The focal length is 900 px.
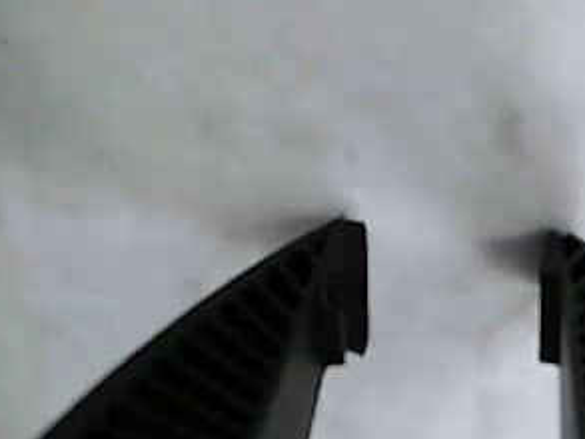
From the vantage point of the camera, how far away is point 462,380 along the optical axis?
0.554 feet

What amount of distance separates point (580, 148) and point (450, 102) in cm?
2.2

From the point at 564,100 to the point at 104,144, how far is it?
72 millimetres

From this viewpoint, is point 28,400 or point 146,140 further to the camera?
point 28,400

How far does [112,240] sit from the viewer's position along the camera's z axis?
15.8 cm

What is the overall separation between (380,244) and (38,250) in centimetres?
5.8

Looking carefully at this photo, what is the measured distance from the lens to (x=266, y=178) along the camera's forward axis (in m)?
0.15

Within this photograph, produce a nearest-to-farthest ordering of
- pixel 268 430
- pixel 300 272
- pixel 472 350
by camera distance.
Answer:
pixel 268 430
pixel 300 272
pixel 472 350

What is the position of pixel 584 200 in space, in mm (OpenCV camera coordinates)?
(47, -3, 142)

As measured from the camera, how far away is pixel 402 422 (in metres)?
0.18

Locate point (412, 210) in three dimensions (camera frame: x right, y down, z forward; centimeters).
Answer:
(2.0, -0.1, 14.7)

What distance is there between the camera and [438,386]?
0.559 ft

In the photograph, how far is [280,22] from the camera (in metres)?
0.13

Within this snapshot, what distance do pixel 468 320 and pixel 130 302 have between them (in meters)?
0.06

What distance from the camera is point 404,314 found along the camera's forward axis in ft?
0.53

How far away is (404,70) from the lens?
132mm

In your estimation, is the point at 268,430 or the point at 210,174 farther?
the point at 210,174

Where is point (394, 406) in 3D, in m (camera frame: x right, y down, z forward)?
(0.019, 0.035, 0.175)

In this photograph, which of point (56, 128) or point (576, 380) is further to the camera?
point (56, 128)

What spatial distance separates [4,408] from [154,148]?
0.07 meters

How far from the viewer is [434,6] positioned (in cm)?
12.5

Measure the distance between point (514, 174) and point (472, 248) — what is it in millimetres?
16

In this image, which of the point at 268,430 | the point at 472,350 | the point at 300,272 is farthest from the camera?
the point at 472,350
